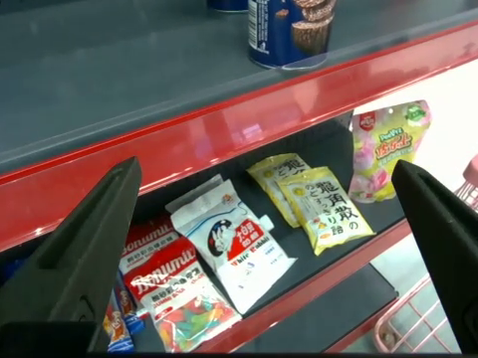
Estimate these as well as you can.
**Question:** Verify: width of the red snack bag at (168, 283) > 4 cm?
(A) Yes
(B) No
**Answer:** (A)

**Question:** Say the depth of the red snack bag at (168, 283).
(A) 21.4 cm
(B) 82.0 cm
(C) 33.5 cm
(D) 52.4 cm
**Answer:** (D)

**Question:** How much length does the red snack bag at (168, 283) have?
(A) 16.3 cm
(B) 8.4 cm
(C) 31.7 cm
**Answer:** (A)

